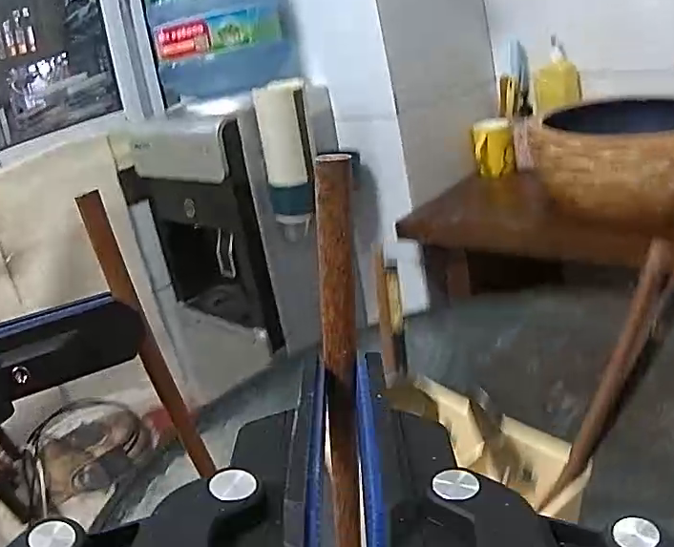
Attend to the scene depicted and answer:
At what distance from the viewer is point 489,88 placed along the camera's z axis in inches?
49.88

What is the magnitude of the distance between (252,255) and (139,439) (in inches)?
16.56

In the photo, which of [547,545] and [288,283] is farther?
[288,283]

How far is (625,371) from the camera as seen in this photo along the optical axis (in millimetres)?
214

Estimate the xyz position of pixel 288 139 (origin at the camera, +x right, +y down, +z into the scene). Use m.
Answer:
(-0.080, -0.221, 0.956)

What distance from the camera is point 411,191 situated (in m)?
1.11

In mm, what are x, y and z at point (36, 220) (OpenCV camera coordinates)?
(-595, -94, 1056)

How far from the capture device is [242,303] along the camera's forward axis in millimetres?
1167

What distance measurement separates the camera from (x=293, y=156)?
3.176ft

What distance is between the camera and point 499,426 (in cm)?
28.8

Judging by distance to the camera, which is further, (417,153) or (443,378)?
(417,153)

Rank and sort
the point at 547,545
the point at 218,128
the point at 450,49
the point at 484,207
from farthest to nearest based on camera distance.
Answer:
the point at 450,49
the point at 484,207
the point at 218,128
the point at 547,545

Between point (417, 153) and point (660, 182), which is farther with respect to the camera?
point (417, 153)

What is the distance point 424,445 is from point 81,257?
46.56 inches

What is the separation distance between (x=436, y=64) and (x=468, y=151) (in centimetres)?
20.9

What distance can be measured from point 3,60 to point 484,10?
106.2 cm

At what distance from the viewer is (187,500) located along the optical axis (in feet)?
0.25

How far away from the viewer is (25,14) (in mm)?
1008

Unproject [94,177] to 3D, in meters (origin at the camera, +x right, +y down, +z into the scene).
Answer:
(-0.506, -0.193, 1.138)

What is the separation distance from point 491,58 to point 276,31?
51.8cm

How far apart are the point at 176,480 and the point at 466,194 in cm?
81.1

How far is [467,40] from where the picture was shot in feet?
3.88

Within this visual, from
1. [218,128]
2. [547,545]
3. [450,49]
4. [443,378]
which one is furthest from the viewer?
[450,49]
